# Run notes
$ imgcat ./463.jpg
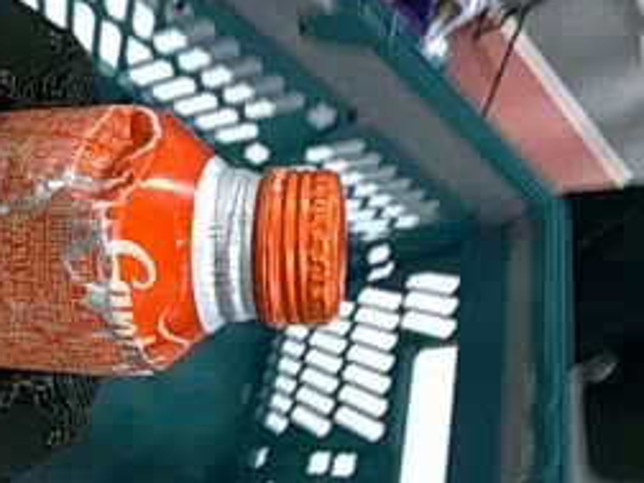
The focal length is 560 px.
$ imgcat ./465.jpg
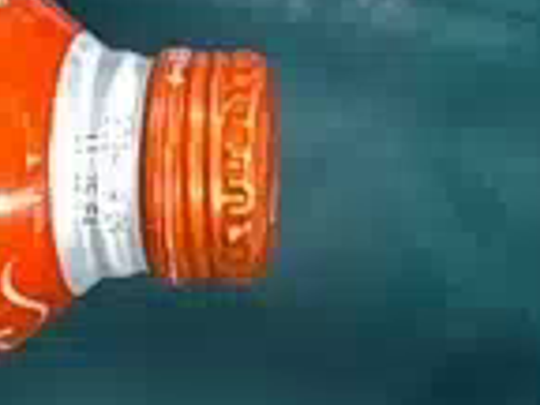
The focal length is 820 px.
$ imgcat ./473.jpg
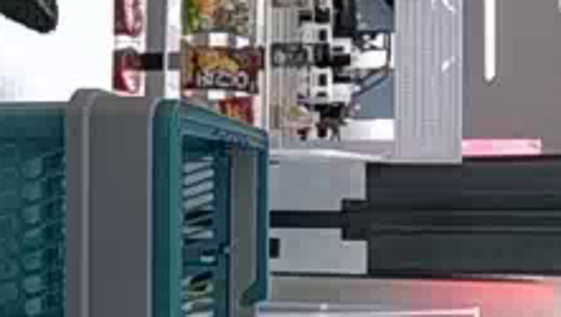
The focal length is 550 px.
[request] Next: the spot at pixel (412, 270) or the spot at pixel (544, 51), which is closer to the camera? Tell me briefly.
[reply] The nearer one is the spot at pixel (412, 270).
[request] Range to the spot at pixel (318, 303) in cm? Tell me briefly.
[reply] I'd estimate 221.9 centimeters.
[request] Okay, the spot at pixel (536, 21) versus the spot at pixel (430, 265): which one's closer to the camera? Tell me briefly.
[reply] That's the spot at pixel (430, 265).
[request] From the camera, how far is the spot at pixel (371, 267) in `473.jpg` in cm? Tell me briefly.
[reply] It's about 157.4 centimeters away.
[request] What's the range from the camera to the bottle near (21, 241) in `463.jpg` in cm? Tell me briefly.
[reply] I'd say 12.9 centimeters.
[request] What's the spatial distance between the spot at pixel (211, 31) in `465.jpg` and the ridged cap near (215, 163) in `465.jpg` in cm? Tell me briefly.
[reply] roughly 14.0 centimeters
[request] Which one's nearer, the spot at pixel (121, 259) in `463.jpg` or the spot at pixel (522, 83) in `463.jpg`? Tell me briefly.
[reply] The nearer one is the spot at pixel (121, 259) in `463.jpg`.
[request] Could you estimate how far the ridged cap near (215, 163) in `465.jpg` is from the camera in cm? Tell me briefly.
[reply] The ridged cap near (215, 163) in `465.jpg` sits about 13.6 centimeters away.
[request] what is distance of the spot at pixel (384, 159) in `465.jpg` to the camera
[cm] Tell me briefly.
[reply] Its depth is about 27.7 centimeters.
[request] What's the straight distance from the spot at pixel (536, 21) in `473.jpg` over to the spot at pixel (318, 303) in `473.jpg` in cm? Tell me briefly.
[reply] That's roughly 355.9 centimeters.
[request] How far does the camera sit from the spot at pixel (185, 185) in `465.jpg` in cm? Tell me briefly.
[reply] It's roughly 13.5 centimeters from the lens.
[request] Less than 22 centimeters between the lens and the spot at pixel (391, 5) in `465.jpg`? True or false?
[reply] False.
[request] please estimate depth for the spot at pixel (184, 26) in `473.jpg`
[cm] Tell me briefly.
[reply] 163.0 centimeters, roughly.
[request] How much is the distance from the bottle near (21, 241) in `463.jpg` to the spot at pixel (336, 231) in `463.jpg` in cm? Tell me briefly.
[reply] It's about 7.6 centimeters.
